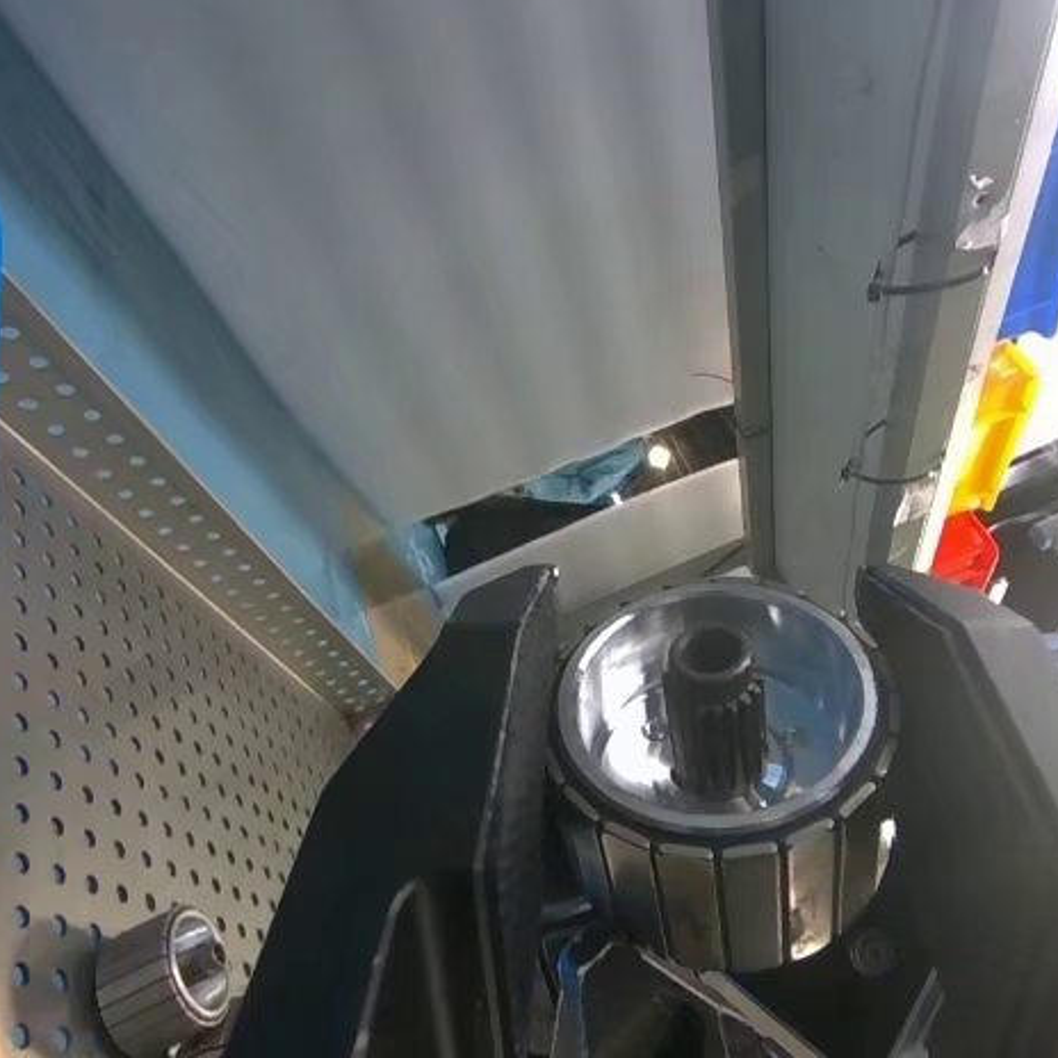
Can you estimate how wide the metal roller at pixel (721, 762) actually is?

around 2.8 cm

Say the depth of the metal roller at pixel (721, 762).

around 8.0 cm

